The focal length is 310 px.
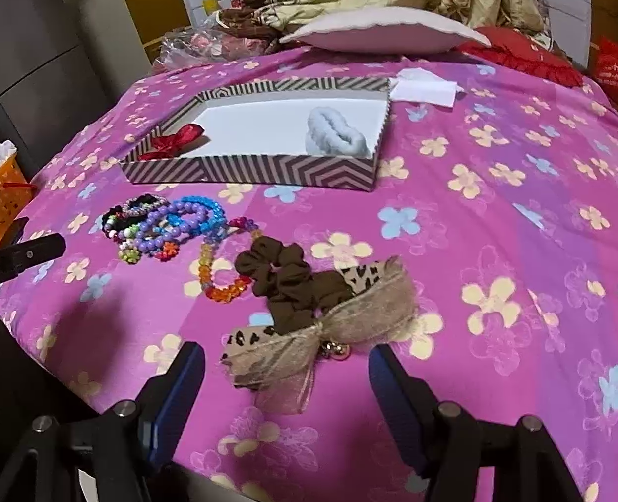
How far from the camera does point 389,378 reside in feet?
0.311

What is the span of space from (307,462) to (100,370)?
0.178m

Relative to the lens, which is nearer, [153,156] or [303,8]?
[153,156]

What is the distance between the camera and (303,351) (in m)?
0.162

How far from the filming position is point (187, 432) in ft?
0.518

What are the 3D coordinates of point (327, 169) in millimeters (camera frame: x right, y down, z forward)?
(18, -74, 270)

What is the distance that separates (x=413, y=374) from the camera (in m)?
0.167

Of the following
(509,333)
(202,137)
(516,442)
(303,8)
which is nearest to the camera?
(516,442)

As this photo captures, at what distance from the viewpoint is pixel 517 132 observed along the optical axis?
32.7cm

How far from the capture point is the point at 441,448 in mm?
62

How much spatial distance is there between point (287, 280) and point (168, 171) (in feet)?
0.780

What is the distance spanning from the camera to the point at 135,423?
0.209 ft

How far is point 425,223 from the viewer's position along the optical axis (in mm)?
241

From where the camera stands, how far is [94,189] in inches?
15.54

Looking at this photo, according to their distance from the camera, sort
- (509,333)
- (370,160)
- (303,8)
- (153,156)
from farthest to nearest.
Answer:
(303,8), (153,156), (370,160), (509,333)

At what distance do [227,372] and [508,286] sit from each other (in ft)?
0.680

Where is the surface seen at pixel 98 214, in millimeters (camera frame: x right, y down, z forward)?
(-283, -54, 340)

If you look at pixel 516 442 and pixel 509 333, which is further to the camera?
pixel 509 333

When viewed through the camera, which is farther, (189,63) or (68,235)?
(189,63)

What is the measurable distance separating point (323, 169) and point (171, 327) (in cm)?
18.8

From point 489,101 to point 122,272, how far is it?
576 millimetres

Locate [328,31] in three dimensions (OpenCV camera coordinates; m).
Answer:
(0.049, -0.440, 0.494)

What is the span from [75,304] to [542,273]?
17.03 inches
